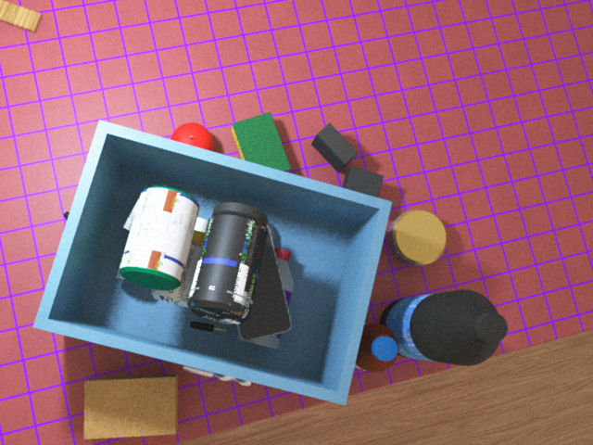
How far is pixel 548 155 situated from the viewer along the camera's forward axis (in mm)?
1077

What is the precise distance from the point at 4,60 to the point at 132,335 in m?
0.449

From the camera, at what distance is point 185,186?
38.94 inches

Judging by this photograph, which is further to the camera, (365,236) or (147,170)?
(147,170)

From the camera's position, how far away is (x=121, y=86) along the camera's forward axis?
3.291ft

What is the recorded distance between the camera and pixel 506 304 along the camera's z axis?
102.9 centimetres

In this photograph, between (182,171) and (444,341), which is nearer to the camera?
(444,341)

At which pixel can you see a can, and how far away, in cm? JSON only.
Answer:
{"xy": [417, 237], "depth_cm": 99.0}

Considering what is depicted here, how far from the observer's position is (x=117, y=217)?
0.969 metres

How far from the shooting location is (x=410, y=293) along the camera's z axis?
101.2 centimetres

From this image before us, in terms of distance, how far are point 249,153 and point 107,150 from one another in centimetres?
21.3

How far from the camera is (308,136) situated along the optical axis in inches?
40.52

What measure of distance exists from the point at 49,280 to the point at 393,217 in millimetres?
509

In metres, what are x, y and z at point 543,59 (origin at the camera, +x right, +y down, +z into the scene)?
(0.409, -0.269, 1.103)

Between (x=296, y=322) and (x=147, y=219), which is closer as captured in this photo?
(x=147, y=219)

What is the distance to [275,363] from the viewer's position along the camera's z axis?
0.966 m

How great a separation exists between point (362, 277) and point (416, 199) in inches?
9.64

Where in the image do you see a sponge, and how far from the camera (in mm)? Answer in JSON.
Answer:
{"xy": [260, 142], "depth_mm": 980}

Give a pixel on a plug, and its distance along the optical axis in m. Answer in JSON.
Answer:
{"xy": [205, 326], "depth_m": 0.951}

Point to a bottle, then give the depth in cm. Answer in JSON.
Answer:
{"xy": [446, 326], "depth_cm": 74.9}

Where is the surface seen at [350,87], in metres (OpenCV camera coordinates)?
(0.086, -0.213, 1.051)
